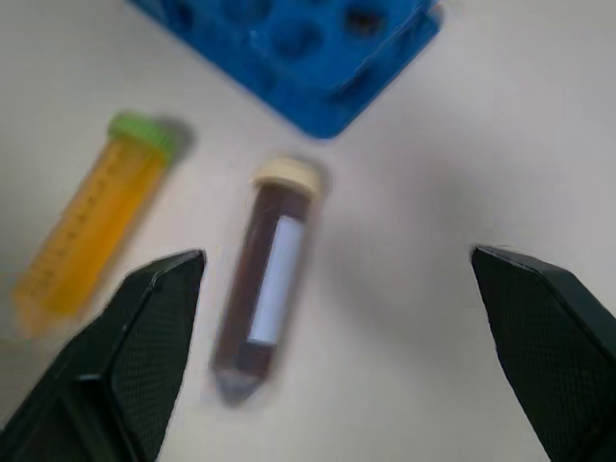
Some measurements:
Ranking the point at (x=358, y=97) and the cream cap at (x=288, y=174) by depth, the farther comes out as the point at (x=358, y=97).
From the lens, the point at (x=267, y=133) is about 22.6 centimeters away.
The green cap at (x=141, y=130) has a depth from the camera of 19.0 centimeters.
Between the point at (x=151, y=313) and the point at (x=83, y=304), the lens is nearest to the point at (x=151, y=313).
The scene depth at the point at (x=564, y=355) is 6.5 centimeters.
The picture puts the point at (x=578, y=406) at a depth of 6.2 centimeters.
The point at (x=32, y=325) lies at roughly 17.5 centimeters from the camera.
